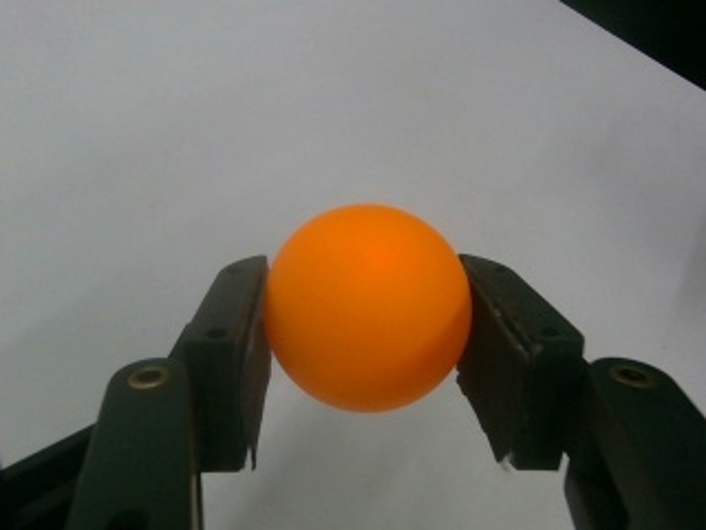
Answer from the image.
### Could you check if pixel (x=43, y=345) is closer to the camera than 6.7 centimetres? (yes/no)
no

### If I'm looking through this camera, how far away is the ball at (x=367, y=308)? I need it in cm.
7

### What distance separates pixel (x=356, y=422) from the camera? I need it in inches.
7

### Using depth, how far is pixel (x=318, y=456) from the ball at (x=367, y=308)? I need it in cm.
11

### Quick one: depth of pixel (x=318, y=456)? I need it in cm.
16

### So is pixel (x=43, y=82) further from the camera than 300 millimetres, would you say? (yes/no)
no

